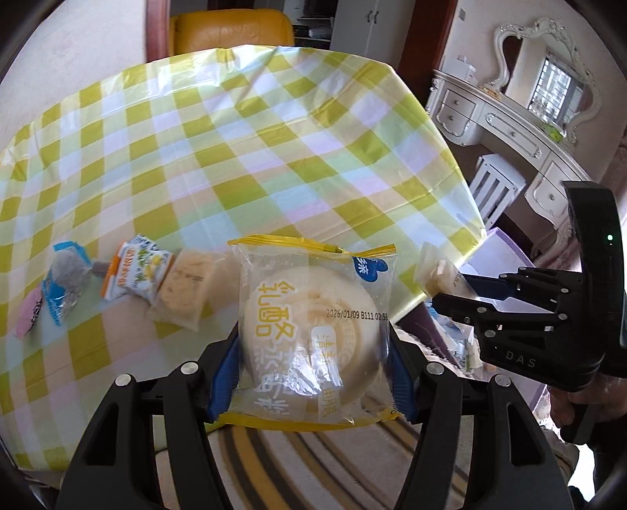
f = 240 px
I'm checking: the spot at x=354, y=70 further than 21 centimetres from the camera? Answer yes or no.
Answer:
yes
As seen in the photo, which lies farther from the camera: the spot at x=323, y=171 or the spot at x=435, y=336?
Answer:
the spot at x=323, y=171
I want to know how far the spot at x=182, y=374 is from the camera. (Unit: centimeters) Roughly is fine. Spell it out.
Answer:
seven centimetres
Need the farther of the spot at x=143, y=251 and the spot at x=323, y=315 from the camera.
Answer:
the spot at x=143, y=251
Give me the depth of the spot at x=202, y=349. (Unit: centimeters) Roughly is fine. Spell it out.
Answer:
seventeen centimetres
